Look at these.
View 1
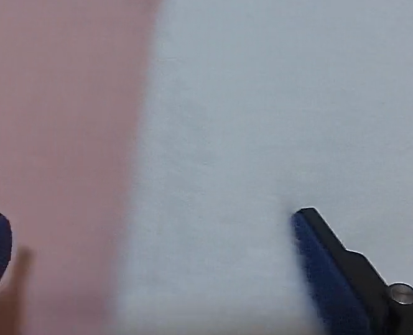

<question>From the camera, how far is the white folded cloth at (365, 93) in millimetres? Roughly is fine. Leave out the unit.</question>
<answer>151</answer>
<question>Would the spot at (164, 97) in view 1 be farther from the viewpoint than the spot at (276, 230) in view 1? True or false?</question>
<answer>true</answer>
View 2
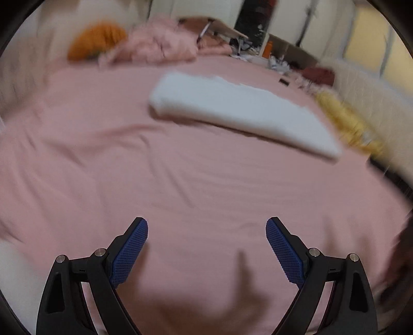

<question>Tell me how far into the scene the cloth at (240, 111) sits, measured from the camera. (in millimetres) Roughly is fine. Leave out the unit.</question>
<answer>294</answer>
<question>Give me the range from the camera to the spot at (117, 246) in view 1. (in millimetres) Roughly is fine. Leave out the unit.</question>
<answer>133</answer>
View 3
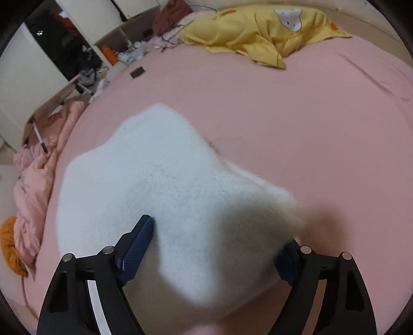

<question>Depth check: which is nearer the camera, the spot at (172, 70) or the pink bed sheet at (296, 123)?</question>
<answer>pink bed sheet at (296, 123)</answer>
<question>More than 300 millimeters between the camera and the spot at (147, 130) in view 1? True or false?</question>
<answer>false</answer>
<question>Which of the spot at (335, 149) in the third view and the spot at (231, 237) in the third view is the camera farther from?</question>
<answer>spot at (335, 149) in the third view</answer>
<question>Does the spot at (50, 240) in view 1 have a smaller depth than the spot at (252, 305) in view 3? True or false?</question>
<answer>false</answer>
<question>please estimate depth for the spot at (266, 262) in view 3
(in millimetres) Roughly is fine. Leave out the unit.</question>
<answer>87</answer>
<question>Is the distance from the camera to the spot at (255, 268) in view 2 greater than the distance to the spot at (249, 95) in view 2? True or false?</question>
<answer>false</answer>
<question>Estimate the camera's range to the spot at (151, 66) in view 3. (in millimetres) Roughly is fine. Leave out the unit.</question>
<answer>557</answer>
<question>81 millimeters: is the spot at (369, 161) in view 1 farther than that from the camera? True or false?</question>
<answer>true</answer>
